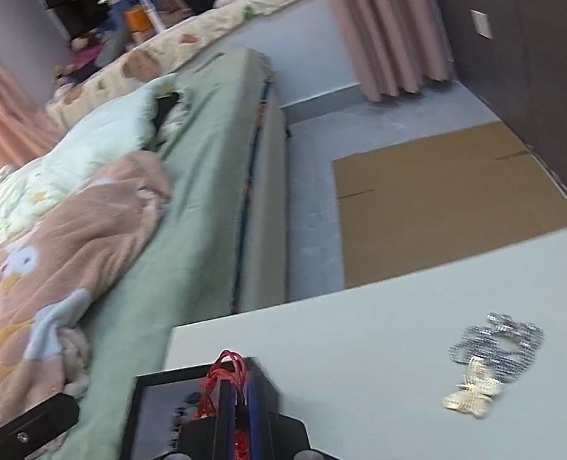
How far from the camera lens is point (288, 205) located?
4.314 feet

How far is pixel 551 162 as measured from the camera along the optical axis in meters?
0.92

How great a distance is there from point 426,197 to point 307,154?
0.60 meters

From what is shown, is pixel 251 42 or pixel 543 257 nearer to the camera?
pixel 543 257

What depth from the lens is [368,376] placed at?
27.3cm

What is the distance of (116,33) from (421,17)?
1772mm

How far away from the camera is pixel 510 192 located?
965mm

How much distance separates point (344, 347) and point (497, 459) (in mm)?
155

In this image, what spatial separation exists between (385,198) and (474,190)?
11.16 inches

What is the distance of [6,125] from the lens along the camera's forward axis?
1651mm

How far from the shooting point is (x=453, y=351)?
26.0 centimetres

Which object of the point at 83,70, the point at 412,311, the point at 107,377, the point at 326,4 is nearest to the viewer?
the point at 412,311

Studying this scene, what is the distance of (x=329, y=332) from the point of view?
317 mm

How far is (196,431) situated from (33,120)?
2.17 meters

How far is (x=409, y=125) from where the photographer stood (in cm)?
141.8

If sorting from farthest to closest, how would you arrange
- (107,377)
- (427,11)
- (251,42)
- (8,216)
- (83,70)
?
(83,70) → (251,42) → (427,11) → (8,216) → (107,377)

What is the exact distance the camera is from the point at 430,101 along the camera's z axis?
1.52 metres

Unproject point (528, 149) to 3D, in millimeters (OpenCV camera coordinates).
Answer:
(815, -296, 1058)

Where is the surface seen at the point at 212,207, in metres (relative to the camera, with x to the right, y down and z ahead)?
(-0.116, -0.039, 0.622)

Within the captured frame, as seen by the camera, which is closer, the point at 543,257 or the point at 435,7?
the point at 543,257

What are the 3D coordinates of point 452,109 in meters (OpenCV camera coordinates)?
(0.697, -0.512, 1.408)

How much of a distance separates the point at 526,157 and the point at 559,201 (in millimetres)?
229

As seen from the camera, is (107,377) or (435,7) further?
(435,7)
